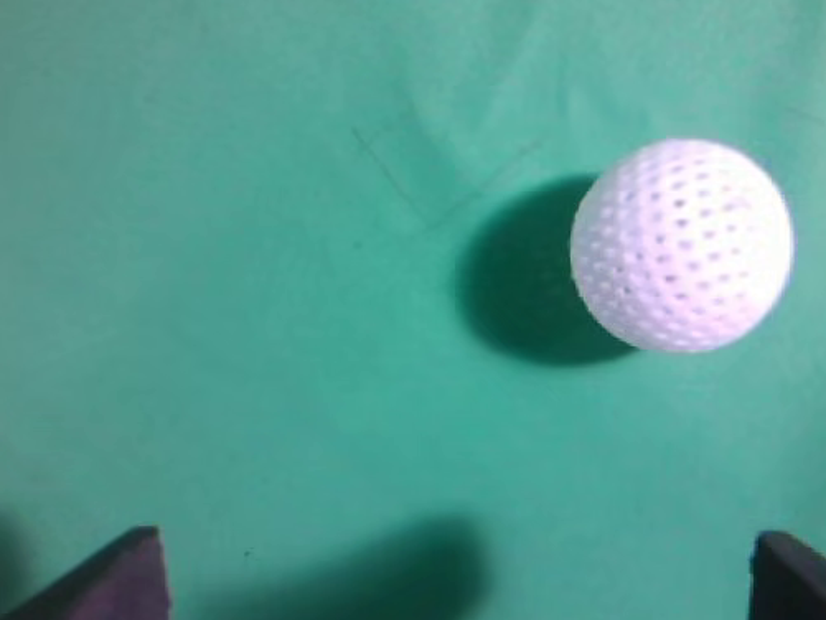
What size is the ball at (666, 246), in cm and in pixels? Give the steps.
Real span: about 3.8 cm
Endpoints: (571, 246), (793, 246)
Apparent span = 793 - 571 = 222 px
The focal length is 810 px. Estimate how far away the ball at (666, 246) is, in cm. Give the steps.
Distance from the camera = focal length * real span / apparent span = 810 * 3.8 / 222 = 13.9 cm
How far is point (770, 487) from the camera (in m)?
0.180
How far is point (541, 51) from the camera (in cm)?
17.8
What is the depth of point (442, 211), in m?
0.184
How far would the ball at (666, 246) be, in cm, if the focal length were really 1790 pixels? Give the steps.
Distance from the camera = focal length * real span / apparent span = 1790 * 3.8 / 222 = 30.6 cm
